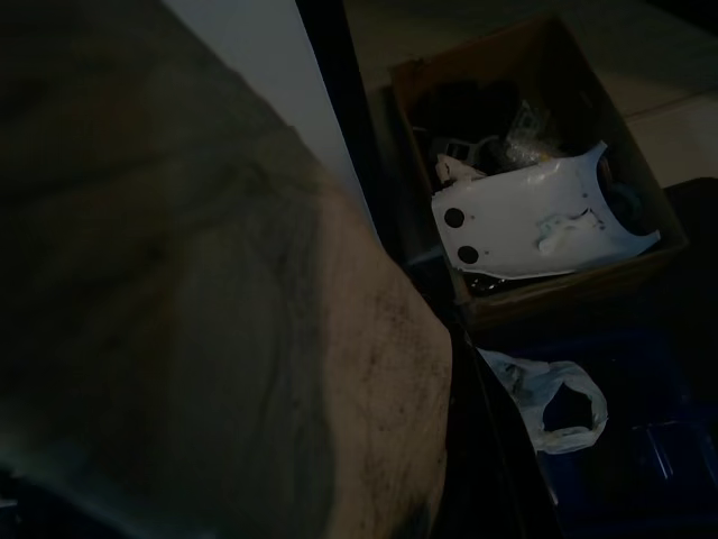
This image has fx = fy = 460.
[INFO] the box at 606,279 depth: 25.0 in
[INFO] estimated depth of point 633,454: 25.2 in
[INFO] point 375,353 camera range: 2.9 in
[INFO] estimated depth of point 42,432: 2.0 in
